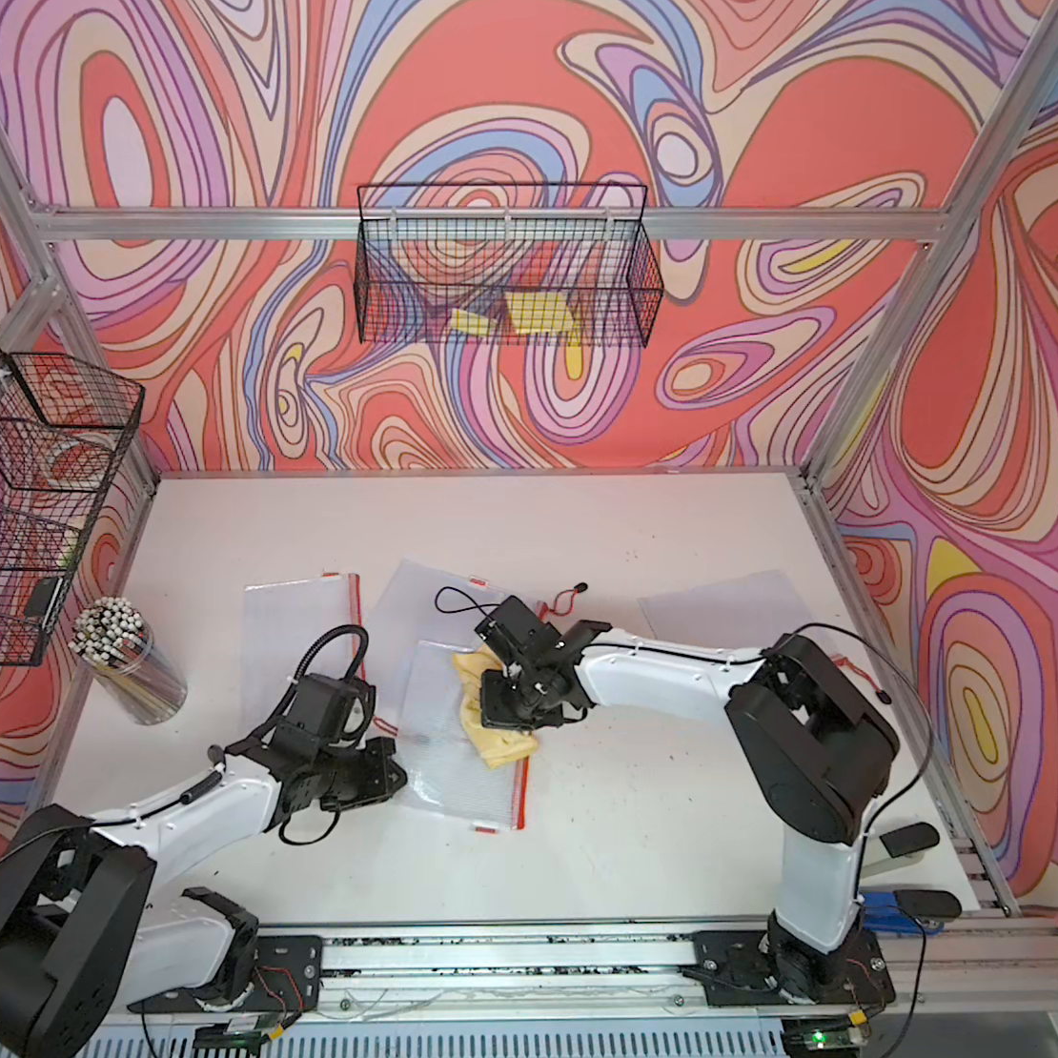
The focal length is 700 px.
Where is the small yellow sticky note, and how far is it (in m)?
(466, 321), 0.839 m
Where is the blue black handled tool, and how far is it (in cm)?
(895, 922), 77.2 cm
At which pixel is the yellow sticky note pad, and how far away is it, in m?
(532, 310), 0.915 m
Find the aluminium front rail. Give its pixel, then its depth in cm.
(992, 969), 76.7 cm
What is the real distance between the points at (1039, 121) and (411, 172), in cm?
72.8
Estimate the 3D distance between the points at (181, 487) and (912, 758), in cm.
119.5
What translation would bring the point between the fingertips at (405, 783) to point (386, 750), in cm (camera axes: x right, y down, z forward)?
-1.7, -6.5, -7.9
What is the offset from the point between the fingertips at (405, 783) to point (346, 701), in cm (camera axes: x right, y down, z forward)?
-5.4, -13.4, -13.5
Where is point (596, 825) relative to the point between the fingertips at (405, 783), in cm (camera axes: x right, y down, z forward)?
23.5, 4.7, -1.3
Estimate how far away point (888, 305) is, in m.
1.022
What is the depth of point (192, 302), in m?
1.018
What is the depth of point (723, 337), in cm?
106.2
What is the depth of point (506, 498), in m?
1.259
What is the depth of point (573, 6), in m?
0.764
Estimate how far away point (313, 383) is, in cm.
113.2
